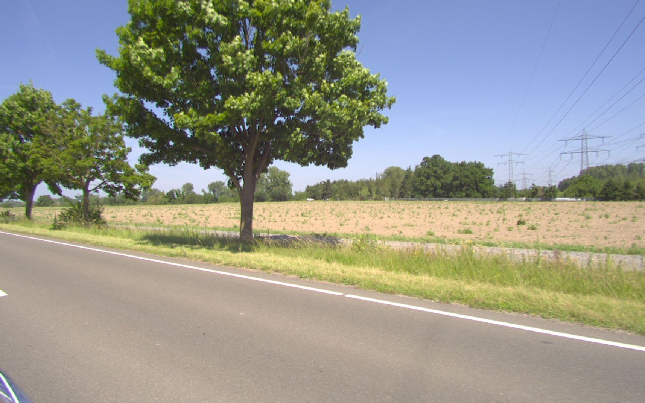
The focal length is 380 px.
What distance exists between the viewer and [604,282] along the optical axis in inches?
248

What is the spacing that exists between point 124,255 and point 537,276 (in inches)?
426

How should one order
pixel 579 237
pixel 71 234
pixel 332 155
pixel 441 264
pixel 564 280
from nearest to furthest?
pixel 564 280
pixel 441 264
pixel 332 155
pixel 579 237
pixel 71 234

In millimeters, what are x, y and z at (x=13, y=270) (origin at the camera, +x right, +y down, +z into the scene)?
(-7396, 1604, 8675)

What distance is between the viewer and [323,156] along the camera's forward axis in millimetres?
14237

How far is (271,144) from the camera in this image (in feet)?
45.8

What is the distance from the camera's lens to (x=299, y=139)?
1035 centimetres

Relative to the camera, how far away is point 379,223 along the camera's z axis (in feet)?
111

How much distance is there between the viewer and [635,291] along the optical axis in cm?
600

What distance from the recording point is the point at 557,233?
20.7m

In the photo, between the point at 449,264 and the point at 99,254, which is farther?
the point at 99,254

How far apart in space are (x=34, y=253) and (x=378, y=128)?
39.1 feet

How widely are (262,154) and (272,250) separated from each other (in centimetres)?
467

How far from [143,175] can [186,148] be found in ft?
45.4

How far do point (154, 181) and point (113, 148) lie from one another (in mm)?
3418

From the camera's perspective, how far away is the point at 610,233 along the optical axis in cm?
2028

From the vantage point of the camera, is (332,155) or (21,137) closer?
(332,155)

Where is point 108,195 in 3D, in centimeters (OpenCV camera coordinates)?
(-1513, -40, 2583)

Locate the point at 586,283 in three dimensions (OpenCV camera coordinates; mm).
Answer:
(4321, 1303, 6373)

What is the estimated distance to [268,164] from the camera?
543 inches

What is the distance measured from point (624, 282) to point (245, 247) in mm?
8917

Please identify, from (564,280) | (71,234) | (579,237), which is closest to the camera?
(564,280)

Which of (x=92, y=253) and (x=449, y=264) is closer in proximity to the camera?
(x=449, y=264)
